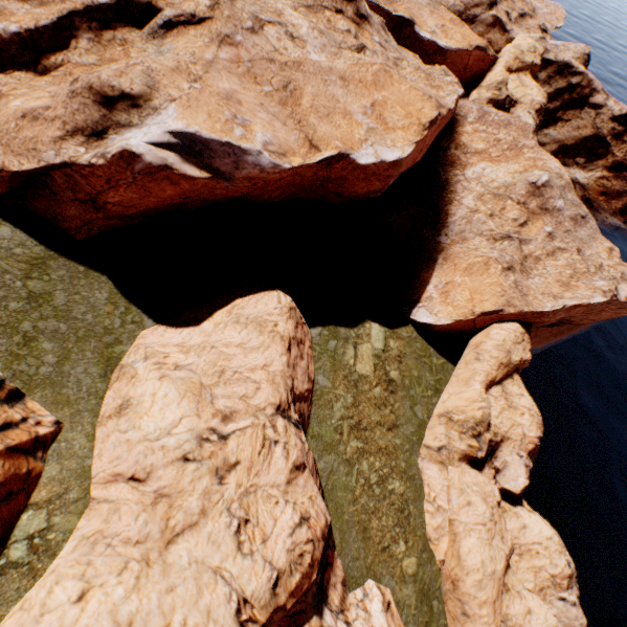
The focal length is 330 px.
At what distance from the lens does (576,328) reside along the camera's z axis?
36.2 metres

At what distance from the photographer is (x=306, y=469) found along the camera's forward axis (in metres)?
14.7

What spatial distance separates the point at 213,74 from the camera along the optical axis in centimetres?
1764

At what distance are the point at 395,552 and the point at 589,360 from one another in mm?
30223

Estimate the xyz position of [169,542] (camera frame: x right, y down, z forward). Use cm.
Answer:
(-490, 776, 1167)

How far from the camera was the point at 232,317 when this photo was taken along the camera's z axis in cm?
1776

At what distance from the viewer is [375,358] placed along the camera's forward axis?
77.6 ft

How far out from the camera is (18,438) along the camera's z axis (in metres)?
11.8

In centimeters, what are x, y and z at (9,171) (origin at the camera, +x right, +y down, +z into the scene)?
(-1293, -608, 1434)

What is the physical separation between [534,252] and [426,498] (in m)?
24.0

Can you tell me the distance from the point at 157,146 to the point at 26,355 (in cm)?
1029

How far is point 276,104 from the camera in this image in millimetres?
20919

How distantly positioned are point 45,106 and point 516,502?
35.6 metres

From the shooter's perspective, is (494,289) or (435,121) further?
(494,289)

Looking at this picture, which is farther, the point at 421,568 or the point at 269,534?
the point at 421,568

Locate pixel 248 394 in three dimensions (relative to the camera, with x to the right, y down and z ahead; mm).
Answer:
(-2888, 3576, 15095)

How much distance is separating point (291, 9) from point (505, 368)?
35027mm

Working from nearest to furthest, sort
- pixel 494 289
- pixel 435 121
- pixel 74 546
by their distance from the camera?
pixel 74 546 < pixel 435 121 < pixel 494 289

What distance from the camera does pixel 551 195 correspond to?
31734 mm

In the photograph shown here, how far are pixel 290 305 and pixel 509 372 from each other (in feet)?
57.8

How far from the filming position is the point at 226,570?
11730 mm

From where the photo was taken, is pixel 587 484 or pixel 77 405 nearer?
pixel 77 405

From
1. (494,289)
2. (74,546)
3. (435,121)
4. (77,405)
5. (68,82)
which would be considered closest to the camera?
(74,546)
